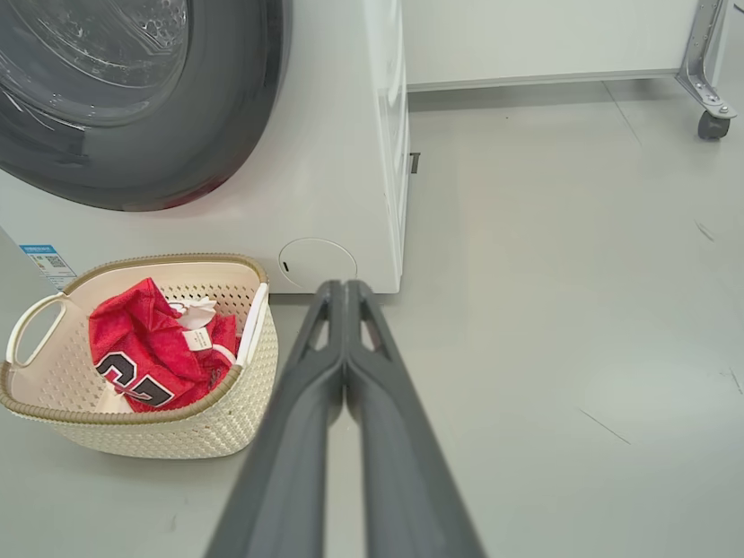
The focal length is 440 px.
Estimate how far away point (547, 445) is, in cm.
46.8
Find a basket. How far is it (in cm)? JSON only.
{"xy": [157, 432], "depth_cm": 45.2}
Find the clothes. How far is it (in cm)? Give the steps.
Position in the image: (147, 357)
Opposite edges: (113, 385), (202, 306)
Size in the image = √((202 − 113)² + (385 − 306)²) = 119 px
True size ≈ 13.6 cm
Distance = focal length × true size / size in the image = 440 × 13.6 / 119 = 50.3 cm
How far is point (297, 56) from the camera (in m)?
0.406
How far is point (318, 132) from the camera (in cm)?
45.5
